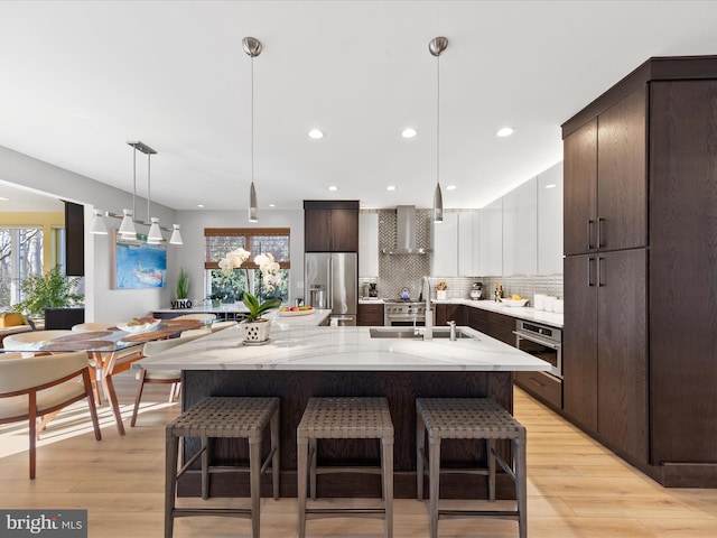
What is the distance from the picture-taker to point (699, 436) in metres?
2.04

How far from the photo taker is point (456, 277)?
6.29 m

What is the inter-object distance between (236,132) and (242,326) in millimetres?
1819

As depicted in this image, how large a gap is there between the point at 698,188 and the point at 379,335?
219cm

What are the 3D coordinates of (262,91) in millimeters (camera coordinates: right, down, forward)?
(-653, -1211, 2338)

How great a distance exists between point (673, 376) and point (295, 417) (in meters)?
2.27

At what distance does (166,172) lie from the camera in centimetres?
414

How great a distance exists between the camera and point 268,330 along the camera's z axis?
215cm

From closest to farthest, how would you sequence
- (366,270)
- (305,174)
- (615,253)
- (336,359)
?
(336,359)
(615,253)
(305,174)
(366,270)

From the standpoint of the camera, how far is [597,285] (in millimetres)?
2498

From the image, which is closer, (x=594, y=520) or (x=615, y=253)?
(x=594, y=520)

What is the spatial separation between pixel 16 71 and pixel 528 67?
10.3 feet

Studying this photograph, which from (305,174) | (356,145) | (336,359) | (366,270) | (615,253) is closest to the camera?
(336,359)

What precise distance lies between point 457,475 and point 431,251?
178 inches

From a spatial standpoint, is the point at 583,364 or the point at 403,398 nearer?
the point at 403,398

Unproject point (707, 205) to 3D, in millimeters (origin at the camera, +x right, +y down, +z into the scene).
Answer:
(2084, -378, 2047)

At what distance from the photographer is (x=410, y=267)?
20.9ft

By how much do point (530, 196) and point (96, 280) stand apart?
5.60 m

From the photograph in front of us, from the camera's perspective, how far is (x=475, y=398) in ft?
6.07

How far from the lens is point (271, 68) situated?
6.84 feet

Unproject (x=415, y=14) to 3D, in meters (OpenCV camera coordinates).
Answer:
(0.27, -1.23, 1.66)

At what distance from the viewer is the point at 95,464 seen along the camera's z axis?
229 cm

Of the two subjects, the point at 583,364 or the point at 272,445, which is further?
the point at 583,364
